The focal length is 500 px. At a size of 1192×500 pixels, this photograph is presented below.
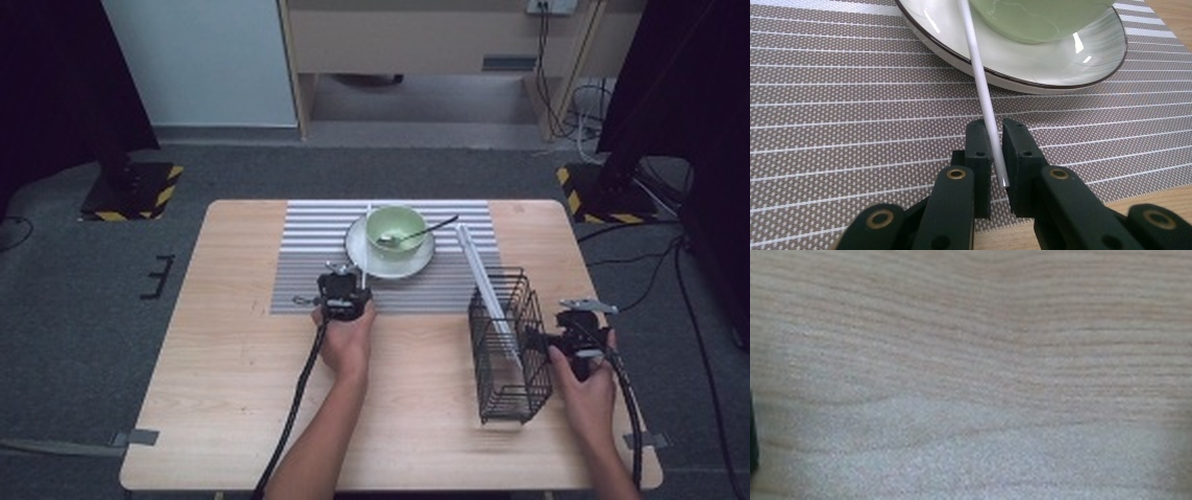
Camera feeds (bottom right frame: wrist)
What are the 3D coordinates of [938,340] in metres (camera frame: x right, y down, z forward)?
(-0.007, -0.008, 0.109)

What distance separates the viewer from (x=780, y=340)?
106 mm

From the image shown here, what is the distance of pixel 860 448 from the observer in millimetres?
99

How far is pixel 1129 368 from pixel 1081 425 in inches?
0.68

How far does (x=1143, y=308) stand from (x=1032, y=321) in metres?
0.026

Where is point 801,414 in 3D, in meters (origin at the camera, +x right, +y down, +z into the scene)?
(-0.035, 0.008, 0.101)

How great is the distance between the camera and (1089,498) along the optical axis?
3.85 inches

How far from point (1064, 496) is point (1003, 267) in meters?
0.053

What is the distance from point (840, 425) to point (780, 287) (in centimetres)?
3.7

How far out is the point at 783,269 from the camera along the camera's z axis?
0.113m

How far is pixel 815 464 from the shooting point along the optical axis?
0.318ft

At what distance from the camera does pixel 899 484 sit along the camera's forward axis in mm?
96

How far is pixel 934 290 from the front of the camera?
0.372 ft

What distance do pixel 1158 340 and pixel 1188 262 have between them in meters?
0.024

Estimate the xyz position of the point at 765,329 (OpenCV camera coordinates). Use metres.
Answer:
(-0.046, -0.010, 0.107)

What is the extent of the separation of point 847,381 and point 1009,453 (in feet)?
0.120

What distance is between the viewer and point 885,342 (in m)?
0.108

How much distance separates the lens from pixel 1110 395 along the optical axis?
0.106 m
